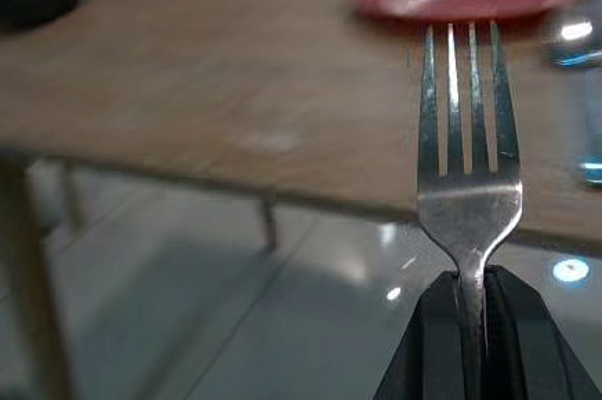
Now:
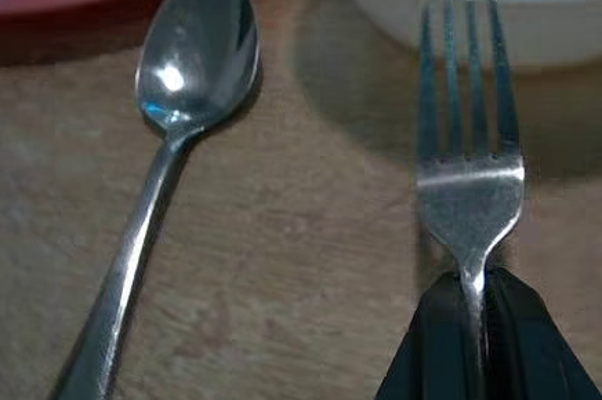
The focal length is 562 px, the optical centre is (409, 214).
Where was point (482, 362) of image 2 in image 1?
on the gripper
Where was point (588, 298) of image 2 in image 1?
out of view
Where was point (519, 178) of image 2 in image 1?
moved
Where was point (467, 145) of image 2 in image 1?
moved
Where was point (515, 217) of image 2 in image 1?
moved
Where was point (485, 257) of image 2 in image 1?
on the gripper
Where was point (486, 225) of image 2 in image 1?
moved
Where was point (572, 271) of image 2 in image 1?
out of view
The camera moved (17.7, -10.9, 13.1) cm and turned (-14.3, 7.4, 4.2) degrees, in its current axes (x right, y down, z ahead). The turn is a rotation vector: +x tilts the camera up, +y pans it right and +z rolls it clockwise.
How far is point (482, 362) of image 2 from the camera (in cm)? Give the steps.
Match in image 1: it moves with the camera, so can't triangulate
Depth by eye ~ 9.1 cm
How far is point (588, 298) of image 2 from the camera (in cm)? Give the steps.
Match in image 1: out of view, so can't triangulate
Depth by eye ~ 13.2 cm
